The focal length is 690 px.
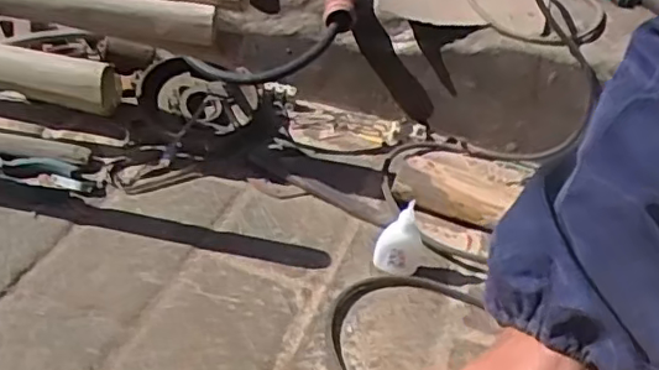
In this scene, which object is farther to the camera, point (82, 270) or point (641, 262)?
point (82, 270)

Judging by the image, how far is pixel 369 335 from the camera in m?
0.621

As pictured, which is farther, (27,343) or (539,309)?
(27,343)

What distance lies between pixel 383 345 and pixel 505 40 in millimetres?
423

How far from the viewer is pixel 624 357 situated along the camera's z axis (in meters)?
0.290

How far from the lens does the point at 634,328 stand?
31.7cm

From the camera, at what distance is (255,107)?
2.872ft

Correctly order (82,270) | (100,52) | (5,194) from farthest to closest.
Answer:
(100,52)
(5,194)
(82,270)

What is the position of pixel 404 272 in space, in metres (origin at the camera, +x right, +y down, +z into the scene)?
(0.075, 0.088, 0.692)

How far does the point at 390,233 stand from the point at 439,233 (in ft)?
0.415

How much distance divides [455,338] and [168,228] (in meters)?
0.307

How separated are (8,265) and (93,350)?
141 mm

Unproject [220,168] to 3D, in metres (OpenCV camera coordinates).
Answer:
(-0.127, -0.019, 0.798)

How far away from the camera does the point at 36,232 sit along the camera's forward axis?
68.4cm

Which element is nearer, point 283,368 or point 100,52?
point 283,368

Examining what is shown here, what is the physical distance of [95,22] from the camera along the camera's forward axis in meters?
0.697

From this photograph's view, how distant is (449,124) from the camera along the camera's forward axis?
0.903 metres

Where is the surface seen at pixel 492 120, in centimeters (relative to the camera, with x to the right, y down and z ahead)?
(20.5, -8.1, 87.9)

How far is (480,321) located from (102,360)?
345mm

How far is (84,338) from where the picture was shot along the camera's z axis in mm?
581

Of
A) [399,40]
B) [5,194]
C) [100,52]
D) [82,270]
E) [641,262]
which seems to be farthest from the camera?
[100,52]

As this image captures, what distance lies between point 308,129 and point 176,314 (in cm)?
35.6

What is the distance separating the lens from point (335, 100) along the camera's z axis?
3.079 ft
